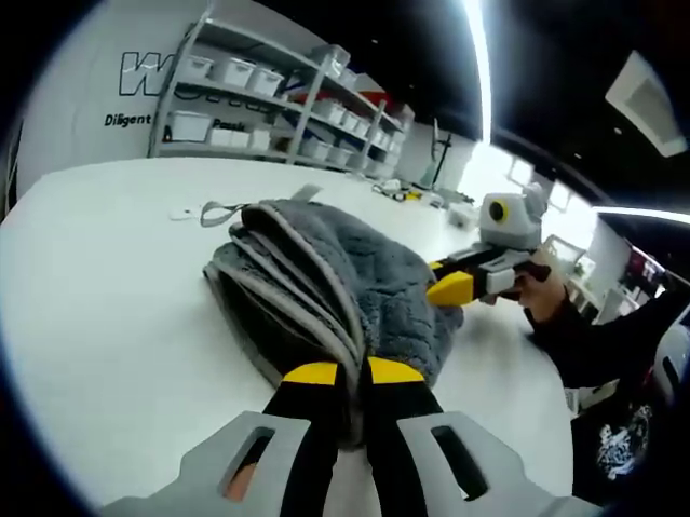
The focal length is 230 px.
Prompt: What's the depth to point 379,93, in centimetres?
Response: About 404.2 centimetres.

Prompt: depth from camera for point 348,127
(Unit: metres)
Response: 3.018 metres from the camera.

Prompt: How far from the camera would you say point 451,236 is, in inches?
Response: Roughly 30.8 inches.

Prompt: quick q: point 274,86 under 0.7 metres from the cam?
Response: nope

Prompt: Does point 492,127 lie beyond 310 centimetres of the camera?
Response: yep

